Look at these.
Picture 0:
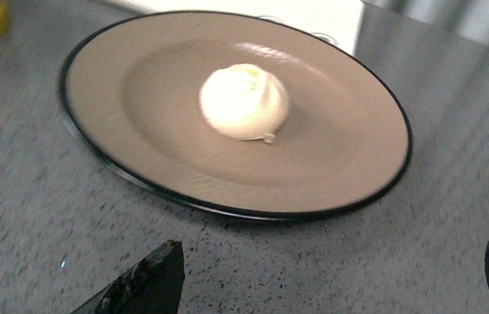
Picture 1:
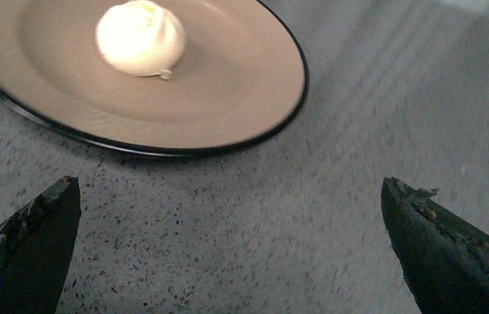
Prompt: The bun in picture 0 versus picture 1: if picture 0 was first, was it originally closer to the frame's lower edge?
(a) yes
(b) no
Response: a

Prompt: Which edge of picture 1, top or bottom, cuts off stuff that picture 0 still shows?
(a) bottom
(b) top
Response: b

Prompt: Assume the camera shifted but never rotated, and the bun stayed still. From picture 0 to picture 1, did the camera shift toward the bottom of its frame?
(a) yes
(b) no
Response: a

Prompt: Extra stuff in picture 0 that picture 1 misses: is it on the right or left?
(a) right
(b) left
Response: b

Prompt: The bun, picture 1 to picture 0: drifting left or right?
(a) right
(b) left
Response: a

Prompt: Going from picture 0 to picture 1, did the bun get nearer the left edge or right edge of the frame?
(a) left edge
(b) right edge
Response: a

